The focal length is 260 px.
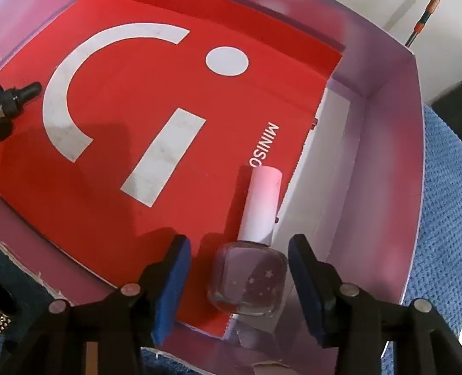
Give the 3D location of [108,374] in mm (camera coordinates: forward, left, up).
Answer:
(45, 29, -45)

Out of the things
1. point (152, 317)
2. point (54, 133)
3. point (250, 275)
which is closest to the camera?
point (152, 317)

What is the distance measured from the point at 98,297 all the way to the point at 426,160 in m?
0.279

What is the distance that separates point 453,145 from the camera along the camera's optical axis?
0.221 metres

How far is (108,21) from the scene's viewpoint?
0.571 feet

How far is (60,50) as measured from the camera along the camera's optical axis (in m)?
0.158

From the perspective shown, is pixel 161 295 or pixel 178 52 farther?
pixel 178 52

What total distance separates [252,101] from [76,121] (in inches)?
4.72

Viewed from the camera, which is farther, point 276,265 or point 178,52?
point 178,52

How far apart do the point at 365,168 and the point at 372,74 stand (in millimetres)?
85

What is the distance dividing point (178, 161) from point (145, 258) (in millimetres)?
58

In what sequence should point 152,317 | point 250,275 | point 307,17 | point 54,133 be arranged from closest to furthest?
point 152,317 < point 250,275 < point 54,133 < point 307,17

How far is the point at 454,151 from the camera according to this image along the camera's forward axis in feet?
0.717

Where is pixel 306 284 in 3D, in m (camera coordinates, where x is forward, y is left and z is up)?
(0.089, -0.028, -0.036)

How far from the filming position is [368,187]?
0.463 feet

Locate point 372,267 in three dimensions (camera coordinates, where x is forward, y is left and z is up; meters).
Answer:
(0.103, -0.065, -0.038)

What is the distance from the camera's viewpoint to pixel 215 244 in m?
0.136

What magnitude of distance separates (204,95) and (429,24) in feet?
4.009

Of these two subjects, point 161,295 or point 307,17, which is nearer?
point 161,295

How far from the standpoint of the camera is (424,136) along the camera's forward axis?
105 millimetres

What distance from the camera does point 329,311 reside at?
0.072 metres

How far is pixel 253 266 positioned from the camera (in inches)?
4.64

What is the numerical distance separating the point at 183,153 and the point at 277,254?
78mm
